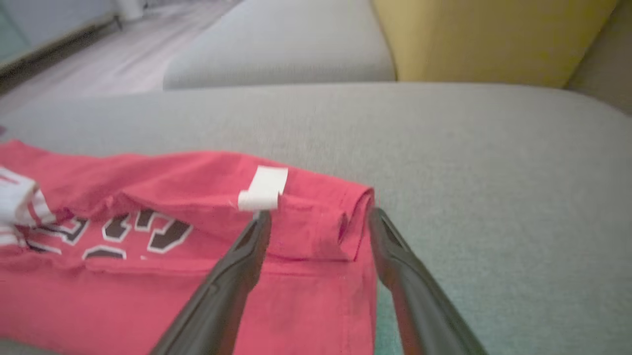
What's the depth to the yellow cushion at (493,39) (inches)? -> 15.7
